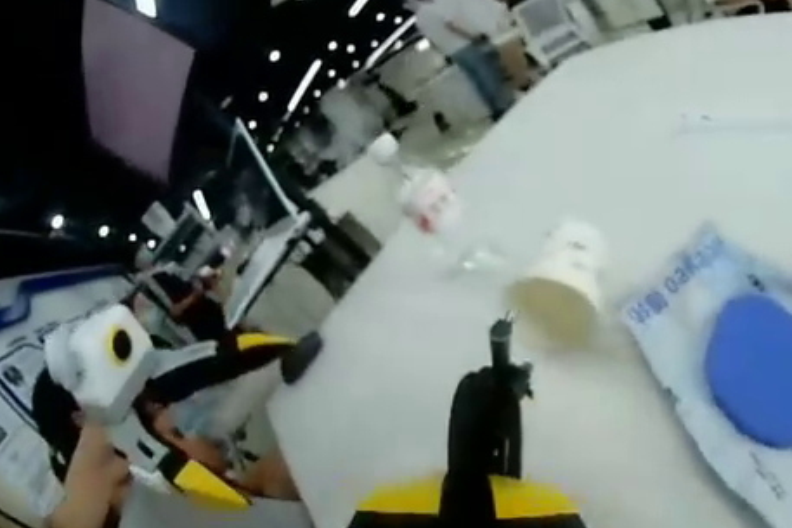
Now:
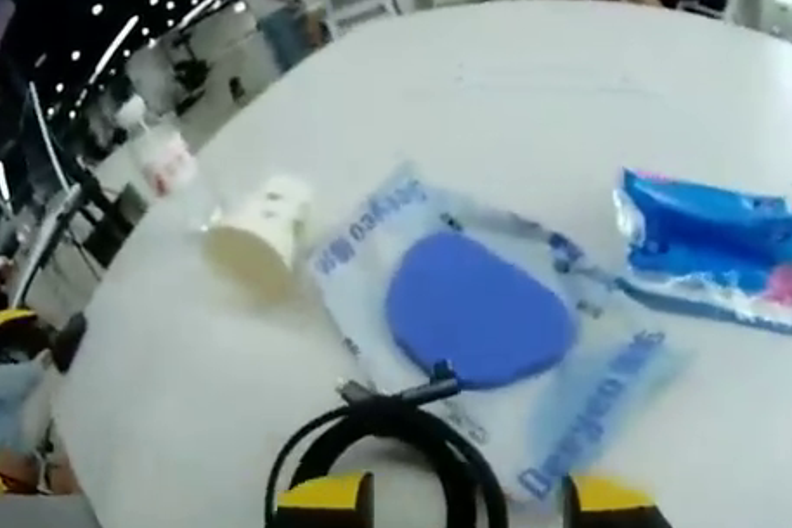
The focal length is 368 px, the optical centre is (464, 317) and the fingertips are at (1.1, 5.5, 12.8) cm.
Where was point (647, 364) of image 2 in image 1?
out of view
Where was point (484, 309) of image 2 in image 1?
out of view
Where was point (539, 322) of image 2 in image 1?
out of view
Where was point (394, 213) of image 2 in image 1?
[704, 269]
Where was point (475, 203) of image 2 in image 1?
[777, 267]
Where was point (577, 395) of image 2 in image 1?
out of view
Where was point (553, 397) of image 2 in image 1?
out of view
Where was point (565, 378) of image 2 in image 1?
out of view
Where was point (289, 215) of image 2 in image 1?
[595, 265]
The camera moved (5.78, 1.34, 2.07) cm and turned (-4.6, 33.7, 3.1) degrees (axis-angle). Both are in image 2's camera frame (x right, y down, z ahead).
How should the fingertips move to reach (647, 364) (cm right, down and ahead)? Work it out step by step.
Match in image 1: out of view, so can't triangulate
Estimated depth ≈ 13.7 cm
Right of the camera ≈ 7.5 cm
Down from the camera ≈ 1.9 cm
From the fingertips = (right, down, depth) - fingertips = (7.5, 1.9, 13.7) - (1.1, 5.5, 12.8) = (6.4, -3.6, 0.9) cm
Would closing now pinch that exact spot? no
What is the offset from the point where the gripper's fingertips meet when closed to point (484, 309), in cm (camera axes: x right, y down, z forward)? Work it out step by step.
Match in image 1: out of view, so can't triangulate
Estimated depth ≈ 18.3 cm
Right of the camera = (x - centre x) × depth / focal length = (484 - 464) × 18.3 / 368 = 1.0 cm
Down from the camera = (y - centre y) × depth / focal length = (309 - 317) × 18.3 / 368 = -0.4 cm
From the fingertips = (right, down, depth) - fingertips = (1.0, -0.4, 18.3) - (1.1, 5.5, 12.8) = (-0.1, -5.9, 5.5) cm
Would closing now pinch that exact spot? no
